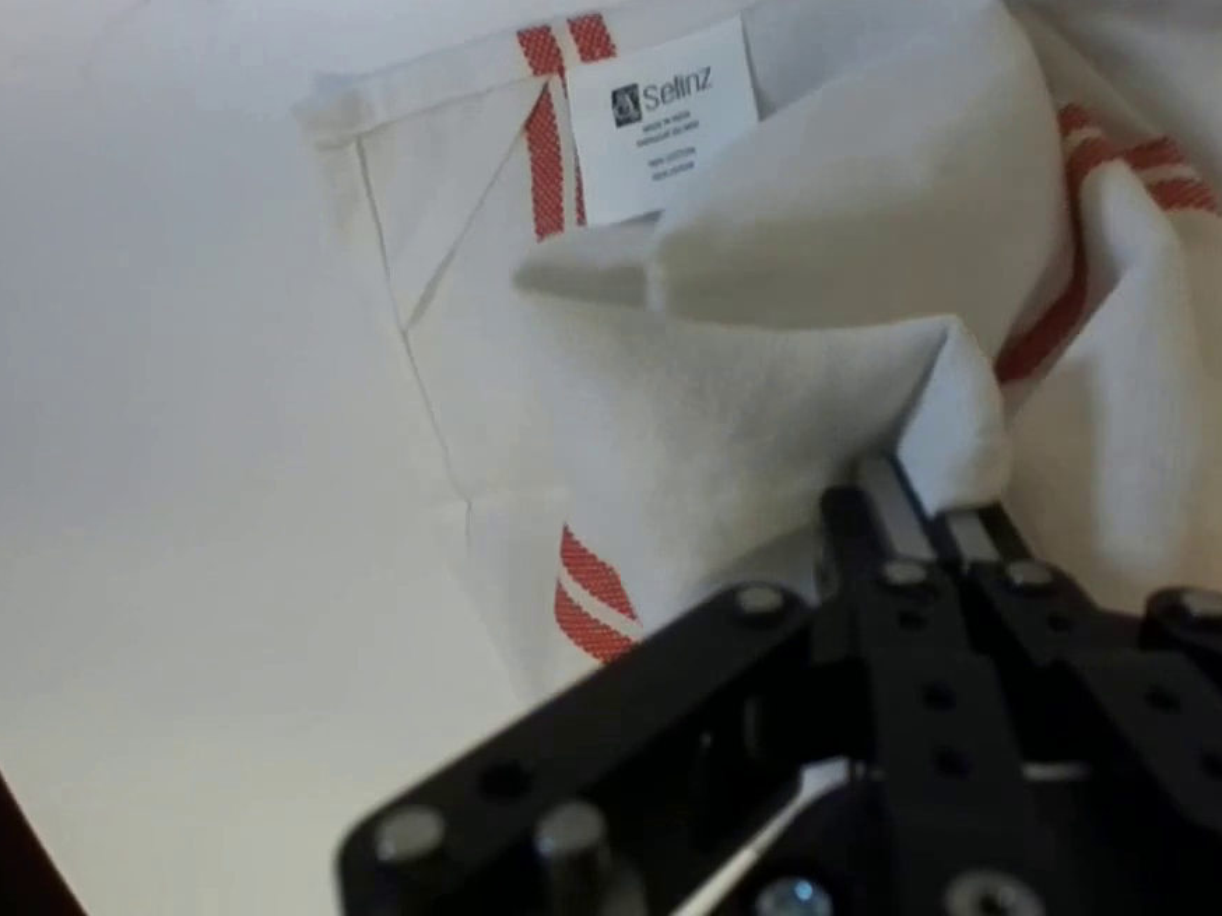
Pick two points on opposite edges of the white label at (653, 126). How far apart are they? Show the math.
True size ≈ 5.1 cm
Edge pixels: (577, 152), (757, 92)
Apparent size = √((757 - 577)² + (152 - 92)²) = 190 px
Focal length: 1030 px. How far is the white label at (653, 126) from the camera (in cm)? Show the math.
Depth = focal length · true size / apparent size = 1030 · 5.1 / 190 = 27.6 cm
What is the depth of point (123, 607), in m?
0.377
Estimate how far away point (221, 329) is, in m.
0.326
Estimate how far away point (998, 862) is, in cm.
7.5
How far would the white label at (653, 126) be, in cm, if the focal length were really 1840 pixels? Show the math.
Depth = focal length · true size / apparent size = 1840 · 5.1 / 190 = 49.4 cm
